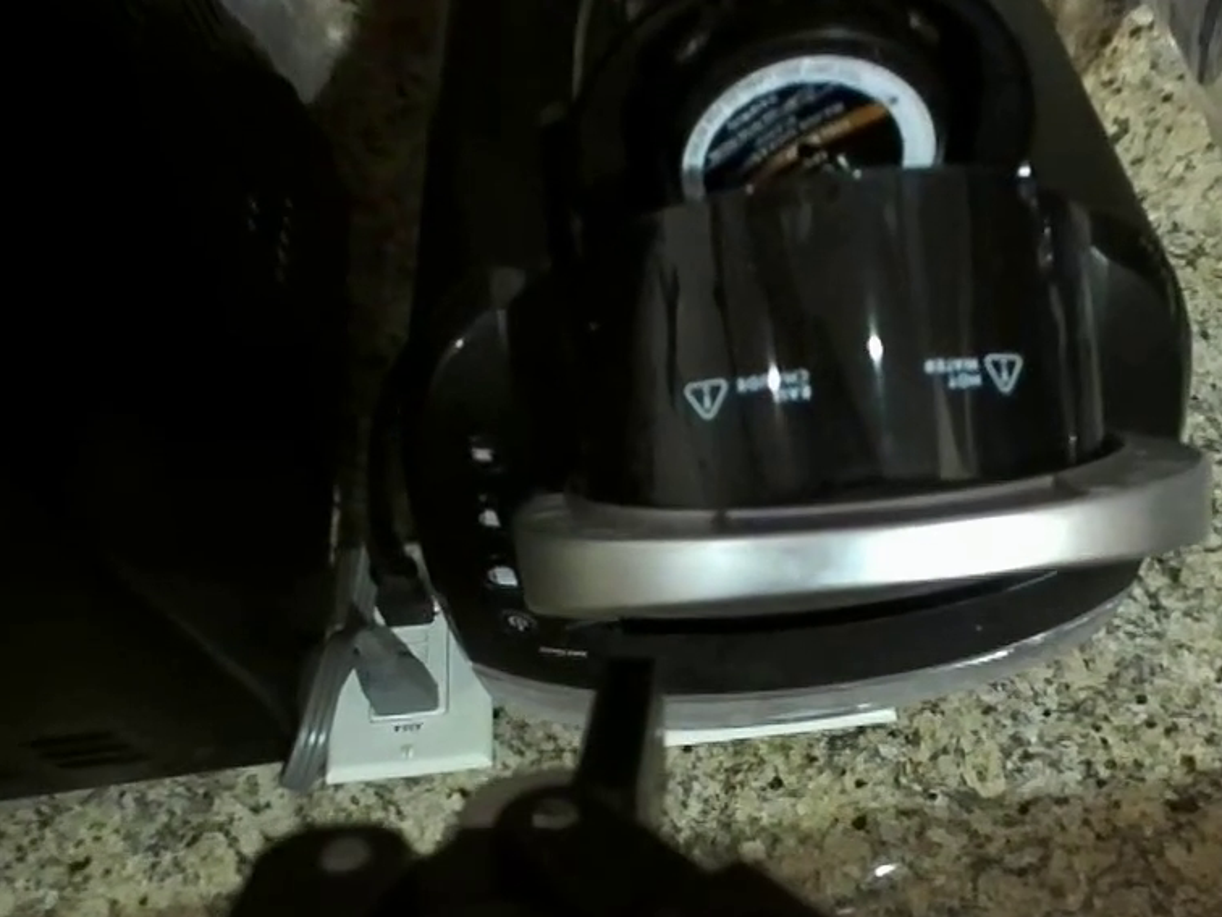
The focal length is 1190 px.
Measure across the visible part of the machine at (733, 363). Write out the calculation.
Physical span: about 19.1 cm
Opposite edges: (400, 363), (1188, 363)
Span in the image = 1188 - 400 = 788 px
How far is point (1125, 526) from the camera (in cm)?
19.2
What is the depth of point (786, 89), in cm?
22.2
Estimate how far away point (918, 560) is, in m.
0.186
